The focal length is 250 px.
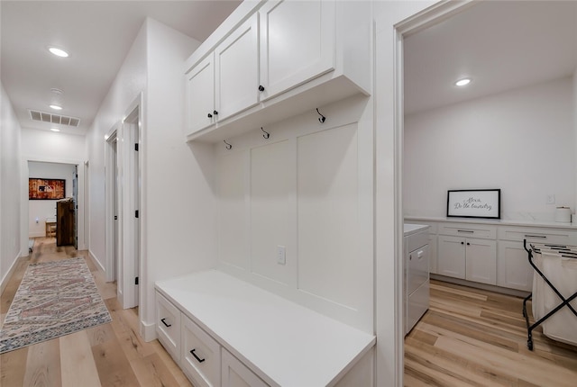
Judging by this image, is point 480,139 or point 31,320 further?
point 480,139

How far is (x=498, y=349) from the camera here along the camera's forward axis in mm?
2010

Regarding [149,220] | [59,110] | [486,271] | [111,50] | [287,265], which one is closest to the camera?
[287,265]

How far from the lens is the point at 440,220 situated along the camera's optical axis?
3.63m

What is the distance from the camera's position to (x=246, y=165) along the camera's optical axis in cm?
210

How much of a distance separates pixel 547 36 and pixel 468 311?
2.76 metres

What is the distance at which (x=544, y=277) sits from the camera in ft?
6.70

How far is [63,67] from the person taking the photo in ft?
10.1

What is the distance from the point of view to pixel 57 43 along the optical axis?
2.59 meters

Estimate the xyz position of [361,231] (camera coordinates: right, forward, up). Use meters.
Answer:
(0.39, 1.32, -0.20)

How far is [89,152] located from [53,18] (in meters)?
3.70

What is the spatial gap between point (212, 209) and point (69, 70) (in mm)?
2727

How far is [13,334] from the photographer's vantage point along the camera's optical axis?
220cm

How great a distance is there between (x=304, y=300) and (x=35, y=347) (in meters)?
2.26

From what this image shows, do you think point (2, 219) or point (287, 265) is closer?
point (287, 265)

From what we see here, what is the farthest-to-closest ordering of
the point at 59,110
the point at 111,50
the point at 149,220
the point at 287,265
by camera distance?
the point at 59,110 → the point at 111,50 → the point at 149,220 → the point at 287,265

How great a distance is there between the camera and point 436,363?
1.85 metres

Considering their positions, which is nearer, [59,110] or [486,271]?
[486,271]

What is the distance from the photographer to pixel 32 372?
174 cm

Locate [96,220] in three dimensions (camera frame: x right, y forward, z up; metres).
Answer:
(-3.53, 4.57, -0.49)

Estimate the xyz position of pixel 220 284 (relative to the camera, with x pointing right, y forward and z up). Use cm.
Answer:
(-56, 206, -76)

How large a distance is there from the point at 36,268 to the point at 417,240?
5.85 m

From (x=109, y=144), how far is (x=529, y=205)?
18.9 ft
